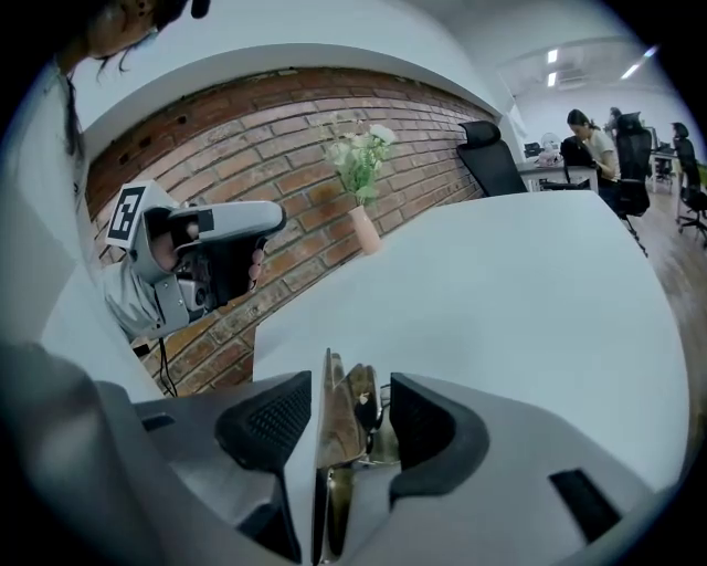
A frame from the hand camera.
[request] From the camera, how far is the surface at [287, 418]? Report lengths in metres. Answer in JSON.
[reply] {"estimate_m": 0.070}
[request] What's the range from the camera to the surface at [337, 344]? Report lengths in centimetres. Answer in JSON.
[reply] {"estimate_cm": 20.9}
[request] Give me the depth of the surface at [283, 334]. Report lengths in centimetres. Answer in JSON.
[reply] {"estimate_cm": 29.8}
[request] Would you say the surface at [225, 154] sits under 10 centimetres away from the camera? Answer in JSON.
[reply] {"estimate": false}
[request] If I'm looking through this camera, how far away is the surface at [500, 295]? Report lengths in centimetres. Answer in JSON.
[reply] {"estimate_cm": 14.3}
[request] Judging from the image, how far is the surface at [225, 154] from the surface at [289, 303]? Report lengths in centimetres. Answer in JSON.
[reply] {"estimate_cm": 43.5}
